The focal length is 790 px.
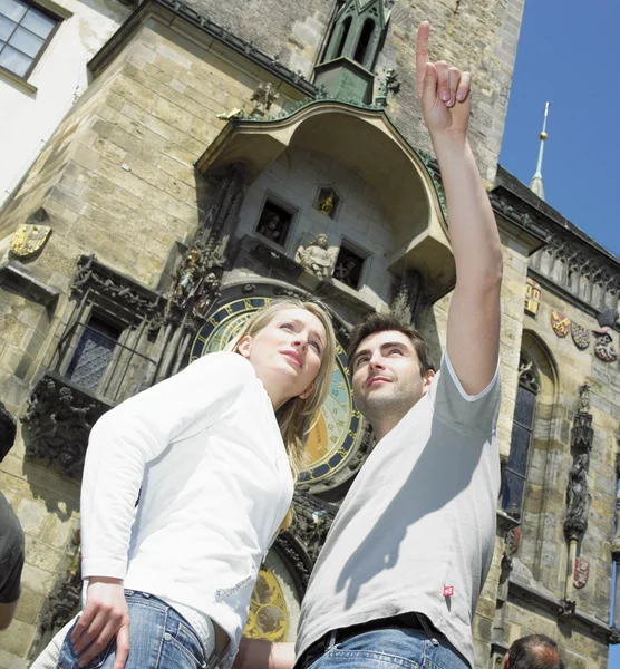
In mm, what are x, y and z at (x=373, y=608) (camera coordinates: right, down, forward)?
(152, 660, 1909)

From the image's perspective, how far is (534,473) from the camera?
544 inches

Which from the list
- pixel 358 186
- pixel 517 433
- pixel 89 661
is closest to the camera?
pixel 89 661

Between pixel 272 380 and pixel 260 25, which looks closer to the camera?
pixel 272 380

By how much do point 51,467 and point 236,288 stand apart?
3.04 meters

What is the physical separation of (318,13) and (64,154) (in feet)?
18.8

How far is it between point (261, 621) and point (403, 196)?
19.0 ft

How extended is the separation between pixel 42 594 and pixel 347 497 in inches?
215

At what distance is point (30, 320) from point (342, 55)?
6.65 metres

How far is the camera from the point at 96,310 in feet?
27.0

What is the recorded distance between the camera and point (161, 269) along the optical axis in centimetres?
878

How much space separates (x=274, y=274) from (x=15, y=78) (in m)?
4.68

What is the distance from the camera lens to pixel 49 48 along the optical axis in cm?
1140

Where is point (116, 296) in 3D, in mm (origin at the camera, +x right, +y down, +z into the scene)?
(-2025, -403, 8289)

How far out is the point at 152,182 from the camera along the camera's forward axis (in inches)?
363

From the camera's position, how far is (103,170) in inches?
353

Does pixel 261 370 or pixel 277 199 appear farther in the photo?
pixel 277 199

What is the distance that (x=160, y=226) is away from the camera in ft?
29.6

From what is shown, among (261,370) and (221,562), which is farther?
(261,370)

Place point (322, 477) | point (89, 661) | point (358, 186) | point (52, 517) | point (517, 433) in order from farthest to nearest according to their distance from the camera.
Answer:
point (517, 433) → point (358, 186) → point (322, 477) → point (52, 517) → point (89, 661)

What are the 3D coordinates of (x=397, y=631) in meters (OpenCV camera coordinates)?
(0.21, 0.70, 1.87)

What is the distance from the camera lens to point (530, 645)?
155 inches

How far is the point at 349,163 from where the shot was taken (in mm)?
10906
